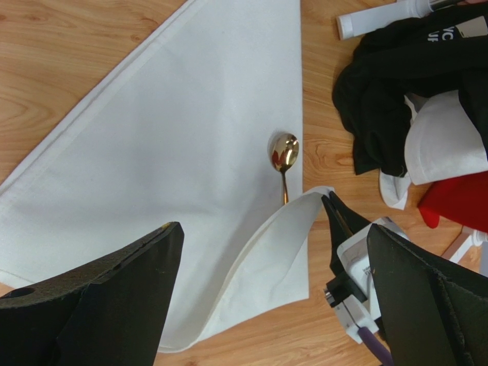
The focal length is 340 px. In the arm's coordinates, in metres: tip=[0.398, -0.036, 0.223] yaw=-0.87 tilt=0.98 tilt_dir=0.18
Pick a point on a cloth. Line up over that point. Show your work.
Cloth: at (150, 159)
Where the gripper would land: (143, 195)
Error right in the image ~ 0.008 m
Error up in the image ~ 0.035 m
Image right, in the arm's axes = (cos(yaw), sin(yaw)) = (cos(-0.87), sin(-0.87)) = (0.645, -0.764)
Image up, in the arm's axes = (-sin(yaw), cos(yaw)) = (0.764, 0.645)
Move = error right * image right + error up * image up = 0.008 * (0.645, -0.764) + 0.035 * (0.764, 0.645) = (0.032, 0.016) m
Goal = tip + move = (0.398, -0.036) + (0.032, 0.016) = (0.430, -0.020) m
Distance to move = sqrt(0.032**2 + 0.016**2) = 0.036 m
Lined up already (within 0.02 m)? 0.036 >= 0.02, so no
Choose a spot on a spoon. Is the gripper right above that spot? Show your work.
Spoon: at (286, 147)
Where the gripper would land: (143, 195)
Error right in the image ~ 0.163 m
Error up in the image ~ 0.051 m
Image right, in the arm's axes = (cos(yaw), sin(yaw)) = (cos(-0.87), sin(-0.87)) = (0.645, -0.764)
Image up, in the arm's axes = (-sin(yaw), cos(yaw)) = (0.764, 0.645)
Move = error right * image right + error up * image up = 0.163 * (0.645, -0.764) + 0.051 * (0.764, 0.645) = (0.144, -0.092) m
Goal = tip + move = (0.398, -0.036) + (0.144, -0.092) = (0.542, -0.128) m
Distance to move = sqrt(0.144**2 + (-0.092)**2) = 0.171 m
Lined up (within 0.02 m)? 0.171 >= 0.02, so no
